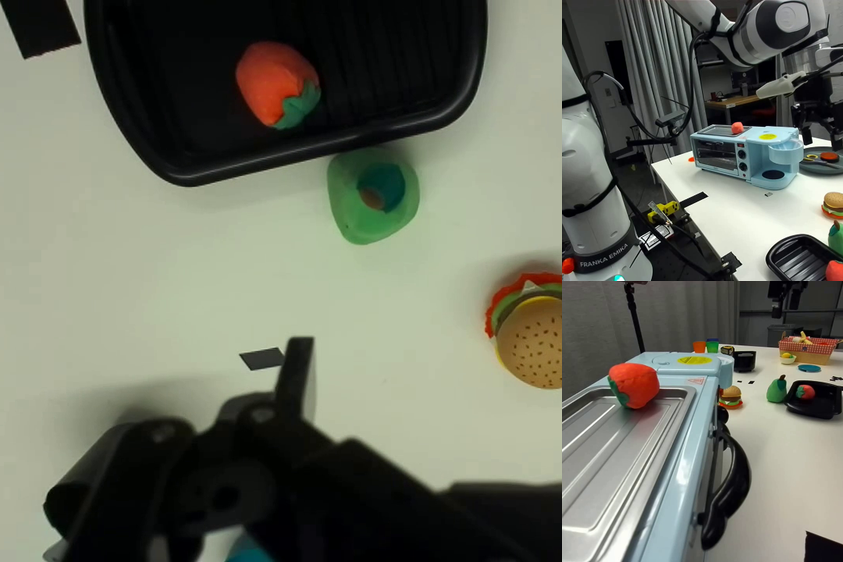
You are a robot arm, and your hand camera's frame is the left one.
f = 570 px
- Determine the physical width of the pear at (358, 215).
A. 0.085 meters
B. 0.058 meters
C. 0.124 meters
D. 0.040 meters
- B. 0.058 meters
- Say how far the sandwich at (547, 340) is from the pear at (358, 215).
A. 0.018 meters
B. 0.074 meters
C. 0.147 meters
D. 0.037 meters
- C. 0.147 meters
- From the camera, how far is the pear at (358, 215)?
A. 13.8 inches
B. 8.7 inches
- A. 13.8 inches
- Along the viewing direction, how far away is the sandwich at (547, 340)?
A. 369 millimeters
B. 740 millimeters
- A. 369 millimeters
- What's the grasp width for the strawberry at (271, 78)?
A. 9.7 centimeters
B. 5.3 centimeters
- B. 5.3 centimeters
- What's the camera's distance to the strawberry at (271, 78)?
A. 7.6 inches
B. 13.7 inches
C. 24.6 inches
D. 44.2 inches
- B. 13.7 inches
